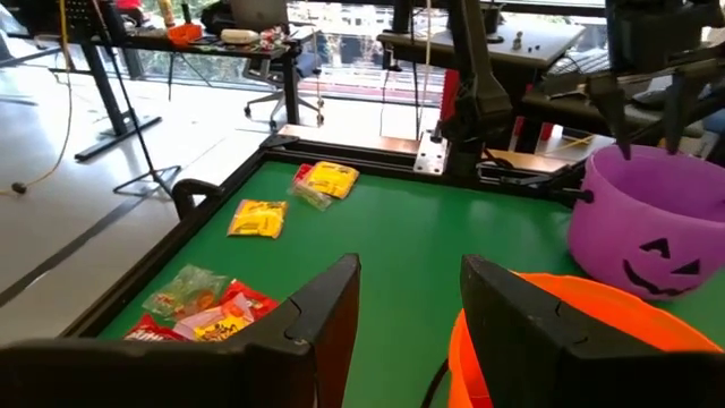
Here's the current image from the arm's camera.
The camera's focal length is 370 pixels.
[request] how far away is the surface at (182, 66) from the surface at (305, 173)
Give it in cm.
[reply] 349.2 cm.
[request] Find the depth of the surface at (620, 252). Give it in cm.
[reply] 40.1 cm.
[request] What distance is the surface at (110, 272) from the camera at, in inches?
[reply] 62.9 in.
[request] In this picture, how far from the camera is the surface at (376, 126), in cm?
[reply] 292.2 cm.
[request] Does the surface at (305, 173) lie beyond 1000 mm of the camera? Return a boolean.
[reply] False
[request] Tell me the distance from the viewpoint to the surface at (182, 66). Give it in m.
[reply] 3.449 m.
